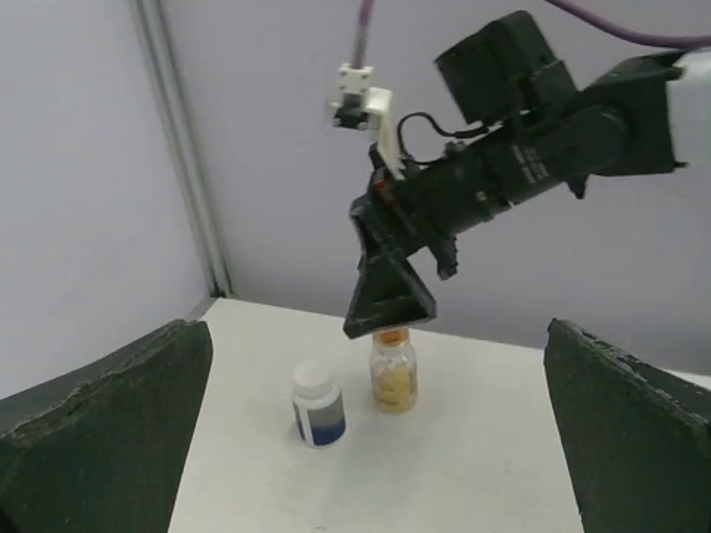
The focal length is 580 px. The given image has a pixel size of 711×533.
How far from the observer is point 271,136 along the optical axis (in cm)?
72.0

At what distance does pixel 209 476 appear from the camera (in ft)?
1.927

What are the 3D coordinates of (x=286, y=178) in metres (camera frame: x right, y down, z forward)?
(-0.089, -0.113, 0.747)

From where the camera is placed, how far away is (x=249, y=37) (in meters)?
0.658

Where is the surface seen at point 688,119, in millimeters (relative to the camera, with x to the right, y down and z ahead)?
(186, -82, 315)

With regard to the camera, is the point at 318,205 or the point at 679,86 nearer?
the point at 679,86

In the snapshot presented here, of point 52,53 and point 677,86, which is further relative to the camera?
point 52,53

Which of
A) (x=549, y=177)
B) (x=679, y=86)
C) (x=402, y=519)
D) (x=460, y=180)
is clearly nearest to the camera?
(x=679, y=86)

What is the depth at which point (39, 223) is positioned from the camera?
593 mm

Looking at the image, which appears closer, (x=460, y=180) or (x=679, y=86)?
(x=679, y=86)

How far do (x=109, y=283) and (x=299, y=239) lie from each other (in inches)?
9.66

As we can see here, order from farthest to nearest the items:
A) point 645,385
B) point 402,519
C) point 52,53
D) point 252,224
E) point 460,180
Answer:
1. point 252,224
2. point 52,53
3. point 402,519
4. point 460,180
5. point 645,385

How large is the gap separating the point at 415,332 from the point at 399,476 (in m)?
0.215

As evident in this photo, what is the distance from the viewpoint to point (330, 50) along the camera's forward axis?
63.5 centimetres

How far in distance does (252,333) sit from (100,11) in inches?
16.38

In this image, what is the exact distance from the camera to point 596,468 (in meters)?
0.109

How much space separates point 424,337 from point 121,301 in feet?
1.237

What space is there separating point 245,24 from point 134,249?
0.302 meters

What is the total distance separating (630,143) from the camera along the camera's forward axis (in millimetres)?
341

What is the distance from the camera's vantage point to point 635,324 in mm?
687

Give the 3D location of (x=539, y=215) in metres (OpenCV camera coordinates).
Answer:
(0.211, -0.058, 0.653)

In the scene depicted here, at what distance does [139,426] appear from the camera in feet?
0.364

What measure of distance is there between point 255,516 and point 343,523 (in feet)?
0.277
